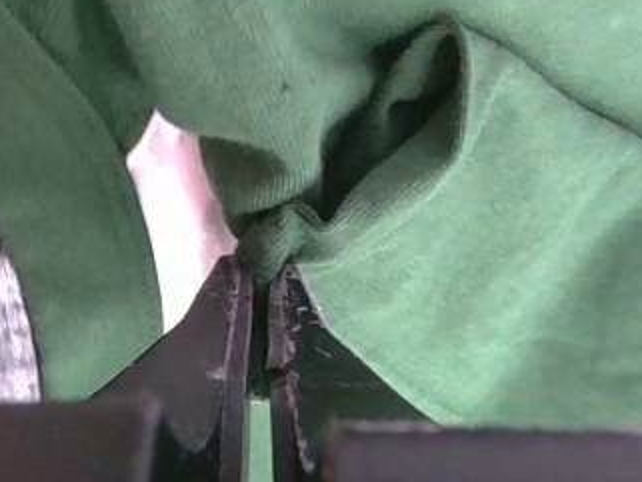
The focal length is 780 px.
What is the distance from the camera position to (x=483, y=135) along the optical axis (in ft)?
0.541

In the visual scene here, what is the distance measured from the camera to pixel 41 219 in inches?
5.23

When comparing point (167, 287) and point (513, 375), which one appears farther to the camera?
point (513, 375)

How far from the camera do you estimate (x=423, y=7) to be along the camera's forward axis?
0.143 meters

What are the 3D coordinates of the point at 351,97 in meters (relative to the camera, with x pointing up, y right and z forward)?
(0.027, 0.005, 0.145)

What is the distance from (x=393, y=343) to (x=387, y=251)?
0.030 m

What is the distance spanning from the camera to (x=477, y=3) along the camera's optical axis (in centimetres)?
14.9

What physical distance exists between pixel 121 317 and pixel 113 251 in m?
0.016

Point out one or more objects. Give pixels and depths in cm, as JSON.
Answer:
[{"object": "dark green sleeve", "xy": [429, 149], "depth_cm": 14.9}]

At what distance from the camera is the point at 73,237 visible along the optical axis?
137 mm

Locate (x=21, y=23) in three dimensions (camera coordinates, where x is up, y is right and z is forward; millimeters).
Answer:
(33, -45, 112)

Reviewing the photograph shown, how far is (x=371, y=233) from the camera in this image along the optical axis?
14.5cm

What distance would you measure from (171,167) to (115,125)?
0.015 m

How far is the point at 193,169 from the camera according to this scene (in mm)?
145

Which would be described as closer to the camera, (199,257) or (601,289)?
(199,257)

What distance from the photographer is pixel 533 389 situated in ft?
0.739

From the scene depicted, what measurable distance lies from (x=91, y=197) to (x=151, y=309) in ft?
0.095

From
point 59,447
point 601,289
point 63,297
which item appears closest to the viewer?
point 59,447
